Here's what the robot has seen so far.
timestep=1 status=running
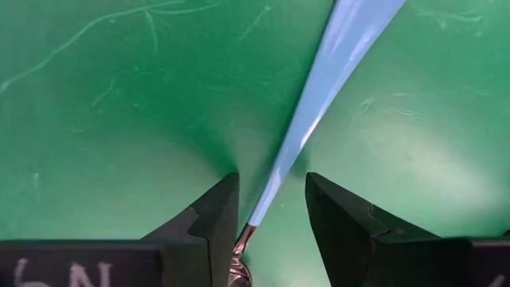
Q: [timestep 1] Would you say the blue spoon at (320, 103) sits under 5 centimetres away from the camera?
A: No.
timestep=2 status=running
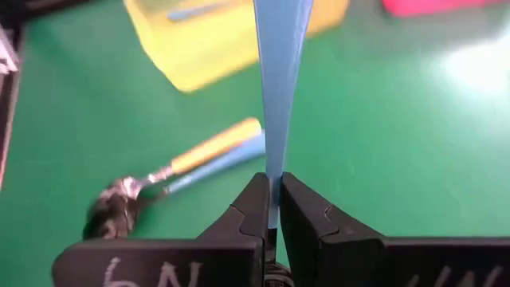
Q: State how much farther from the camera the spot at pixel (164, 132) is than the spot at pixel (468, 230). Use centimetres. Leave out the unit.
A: 8.0
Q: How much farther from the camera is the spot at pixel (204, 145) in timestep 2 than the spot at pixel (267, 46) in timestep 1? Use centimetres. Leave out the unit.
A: 17.2
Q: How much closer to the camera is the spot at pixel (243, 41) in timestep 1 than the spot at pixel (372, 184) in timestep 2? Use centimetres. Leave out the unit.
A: 14.5
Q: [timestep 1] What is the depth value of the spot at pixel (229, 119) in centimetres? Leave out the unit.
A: 10.1
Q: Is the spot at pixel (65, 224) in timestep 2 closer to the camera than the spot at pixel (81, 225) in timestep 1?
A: No.
